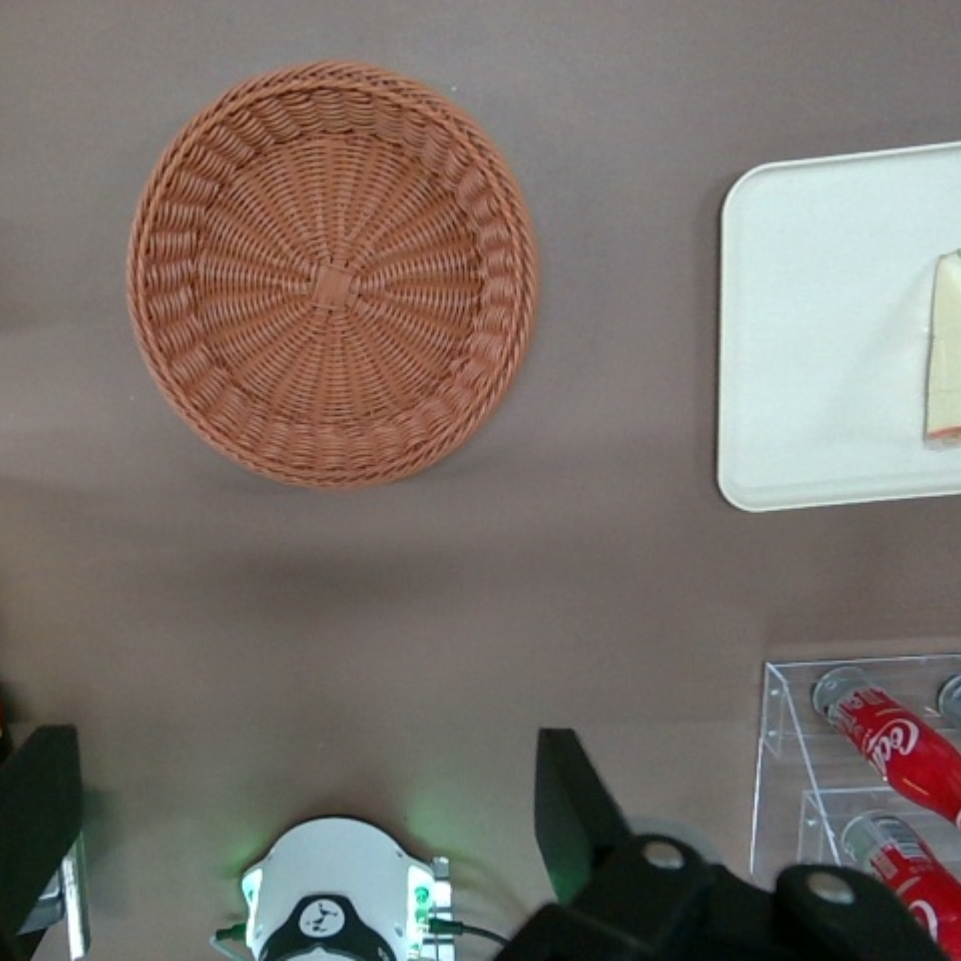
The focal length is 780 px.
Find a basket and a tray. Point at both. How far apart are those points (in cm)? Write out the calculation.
Basket: at (333, 275), depth ≈ 58.9 cm
Tray: at (817, 321), depth ≈ 59.2 cm
Difference in the image plane ≈ 37.3 cm
Depth difference = 59.2 - 58.9 = 0.3 cm
Distance = sqrt(difference in the image plane^2 + depth difference^2) = sqrt(37.3^2 + 0.3^2) = 37.3 cm
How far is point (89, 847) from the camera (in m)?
0.77
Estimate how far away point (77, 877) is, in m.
0.75
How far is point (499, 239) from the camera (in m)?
0.55
